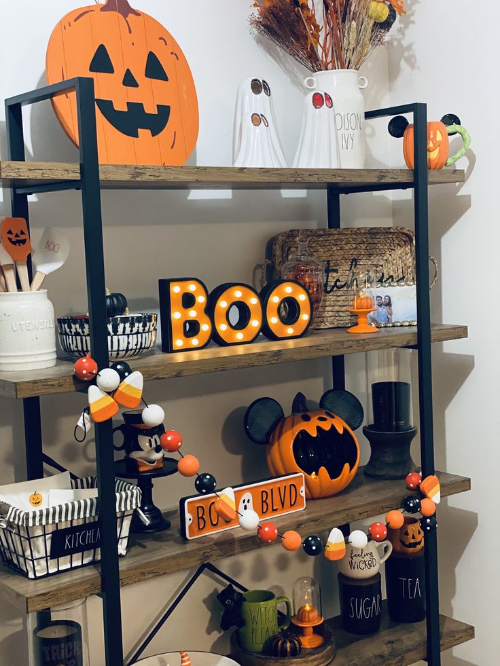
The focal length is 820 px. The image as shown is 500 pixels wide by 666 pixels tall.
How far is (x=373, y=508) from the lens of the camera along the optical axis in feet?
5.99

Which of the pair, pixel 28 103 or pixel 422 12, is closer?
pixel 28 103

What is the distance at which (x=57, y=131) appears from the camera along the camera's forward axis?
5.57 feet

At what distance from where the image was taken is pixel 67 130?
1.57m

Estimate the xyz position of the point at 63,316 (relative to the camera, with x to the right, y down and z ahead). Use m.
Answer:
(-0.39, -0.04, 1.71)

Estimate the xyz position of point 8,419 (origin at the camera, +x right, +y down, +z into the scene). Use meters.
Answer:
(-0.48, 0.17, 1.65)

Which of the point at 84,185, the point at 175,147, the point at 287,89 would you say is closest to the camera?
the point at 84,185

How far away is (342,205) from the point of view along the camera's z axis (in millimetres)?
2232

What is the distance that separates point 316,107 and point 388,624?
1277 millimetres

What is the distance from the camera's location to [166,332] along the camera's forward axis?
5.34 feet

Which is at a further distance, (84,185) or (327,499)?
(327,499)

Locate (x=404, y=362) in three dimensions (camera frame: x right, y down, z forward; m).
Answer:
(0.39, 0.07, 2.05)

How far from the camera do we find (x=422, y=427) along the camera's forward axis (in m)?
1.94

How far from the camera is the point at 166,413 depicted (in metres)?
1.89

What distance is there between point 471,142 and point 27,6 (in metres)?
1.12

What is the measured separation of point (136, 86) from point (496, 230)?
962 mm

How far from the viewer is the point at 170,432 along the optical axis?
152cm

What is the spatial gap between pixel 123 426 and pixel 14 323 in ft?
1.15

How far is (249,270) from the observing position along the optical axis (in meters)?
2.03

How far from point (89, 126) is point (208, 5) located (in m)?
0.72

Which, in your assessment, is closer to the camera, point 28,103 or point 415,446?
point 28,103

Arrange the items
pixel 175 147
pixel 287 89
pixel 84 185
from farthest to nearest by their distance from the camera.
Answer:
pixel 287 89 > pixel 175 147 > pixel 84 185

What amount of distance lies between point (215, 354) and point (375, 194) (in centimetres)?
92
